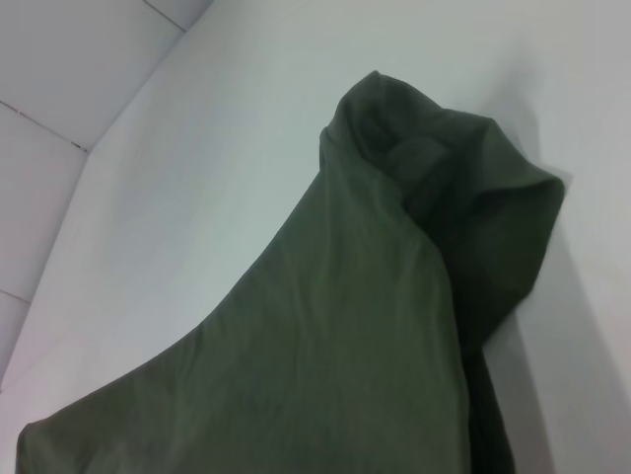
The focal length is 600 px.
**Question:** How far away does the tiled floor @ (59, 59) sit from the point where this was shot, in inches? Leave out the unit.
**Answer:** 44.8

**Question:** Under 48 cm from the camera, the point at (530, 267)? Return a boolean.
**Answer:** True

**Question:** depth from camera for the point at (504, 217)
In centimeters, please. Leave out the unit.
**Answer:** 29.0

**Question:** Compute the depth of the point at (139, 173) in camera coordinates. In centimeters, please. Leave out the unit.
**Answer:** 91.2

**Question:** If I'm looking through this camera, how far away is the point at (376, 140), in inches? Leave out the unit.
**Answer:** 14.6

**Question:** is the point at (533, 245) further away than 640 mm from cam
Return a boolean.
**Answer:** False

